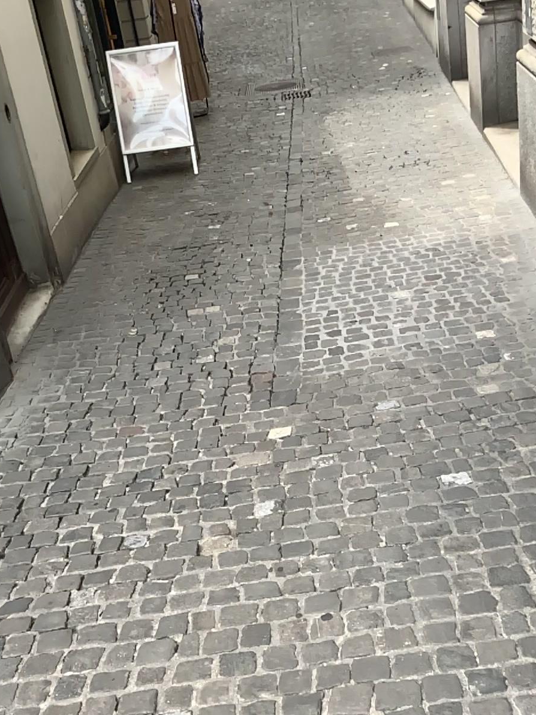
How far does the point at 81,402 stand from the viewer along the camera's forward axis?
4.33m

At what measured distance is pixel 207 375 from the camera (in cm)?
443

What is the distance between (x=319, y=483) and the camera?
3.29 meters

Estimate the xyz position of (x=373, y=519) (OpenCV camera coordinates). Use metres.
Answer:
(0.33, 0.51, 3.00)

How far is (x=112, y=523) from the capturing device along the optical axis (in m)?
3.24

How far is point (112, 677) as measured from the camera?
246 cm

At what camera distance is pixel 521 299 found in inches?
186

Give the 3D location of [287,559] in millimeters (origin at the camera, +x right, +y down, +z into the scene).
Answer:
(59, 611, 2852)

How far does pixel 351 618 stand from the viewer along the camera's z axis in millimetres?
2525

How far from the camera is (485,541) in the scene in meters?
2.78

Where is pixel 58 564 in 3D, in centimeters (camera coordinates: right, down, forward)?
(-66, 66, 304)

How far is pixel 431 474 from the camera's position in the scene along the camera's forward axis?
3223 millimetres
